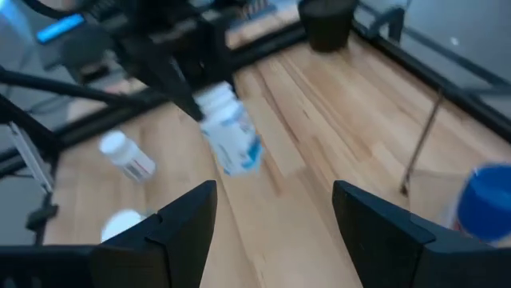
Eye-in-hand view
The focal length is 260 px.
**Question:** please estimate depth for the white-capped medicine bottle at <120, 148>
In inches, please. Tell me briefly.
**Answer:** The white-capped medicine bottle at <120, 148> is at a depth of 16.3 inches.

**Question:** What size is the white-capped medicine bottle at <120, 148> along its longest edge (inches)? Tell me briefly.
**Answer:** Measured along its longest side, the white-capped medicine bottle at <120, 148> is about 4.1 inches.

